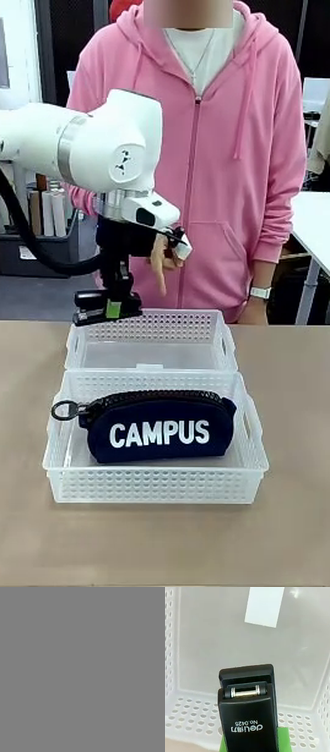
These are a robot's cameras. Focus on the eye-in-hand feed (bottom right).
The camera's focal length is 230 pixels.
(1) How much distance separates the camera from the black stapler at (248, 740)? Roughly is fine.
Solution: Estimated at 11cm.
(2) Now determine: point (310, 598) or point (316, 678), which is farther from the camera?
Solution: I think point (316, 678).
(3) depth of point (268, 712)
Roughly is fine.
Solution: Around 11cm.
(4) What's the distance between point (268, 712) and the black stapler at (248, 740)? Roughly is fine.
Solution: About 2cm apart.
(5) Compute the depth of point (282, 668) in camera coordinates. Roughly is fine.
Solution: It's about 27cm away.
